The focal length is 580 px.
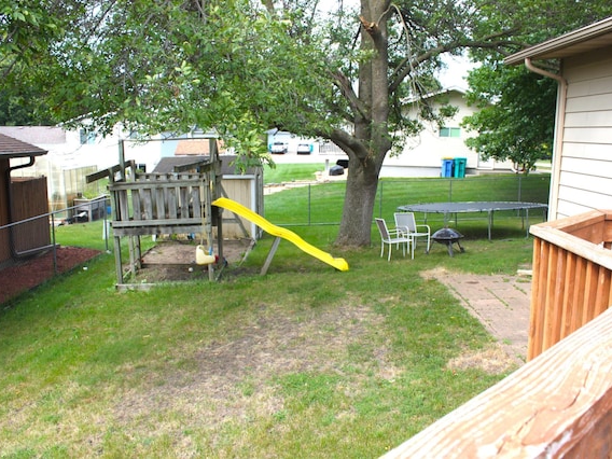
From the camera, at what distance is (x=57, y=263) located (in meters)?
12.6

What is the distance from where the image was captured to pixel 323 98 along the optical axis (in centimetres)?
1160

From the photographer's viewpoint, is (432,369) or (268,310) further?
(268,310)

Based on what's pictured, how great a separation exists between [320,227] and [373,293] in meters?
9.00

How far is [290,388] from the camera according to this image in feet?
19.3

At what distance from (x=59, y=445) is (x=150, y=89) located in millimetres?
3960

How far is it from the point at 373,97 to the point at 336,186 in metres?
15.4

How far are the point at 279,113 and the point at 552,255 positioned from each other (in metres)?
6.70

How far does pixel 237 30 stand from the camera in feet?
22.7

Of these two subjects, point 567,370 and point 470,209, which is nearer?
point 567,370

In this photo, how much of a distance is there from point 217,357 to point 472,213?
15929 millimetres

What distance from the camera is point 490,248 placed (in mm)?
14169

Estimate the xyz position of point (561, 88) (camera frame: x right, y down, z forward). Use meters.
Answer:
(3.68, -2.02, 8.45)

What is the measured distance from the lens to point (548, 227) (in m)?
3.41

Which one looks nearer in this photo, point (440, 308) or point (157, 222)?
point (440, 308)

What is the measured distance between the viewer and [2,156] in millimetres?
10660

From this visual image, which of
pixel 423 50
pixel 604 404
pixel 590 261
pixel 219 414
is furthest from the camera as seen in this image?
pixel 423 50

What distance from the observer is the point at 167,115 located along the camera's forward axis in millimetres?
6361

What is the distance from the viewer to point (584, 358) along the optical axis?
3.63 ft

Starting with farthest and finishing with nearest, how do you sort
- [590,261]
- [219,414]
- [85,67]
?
1. [85,67]
2. [219,414]
3. [590,261]

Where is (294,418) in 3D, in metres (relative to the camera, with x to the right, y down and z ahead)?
(-0.10, 1.69, 5.23)

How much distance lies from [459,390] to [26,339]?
19.0 feet

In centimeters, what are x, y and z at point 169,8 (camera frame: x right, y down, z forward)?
(-170, -276, 725)
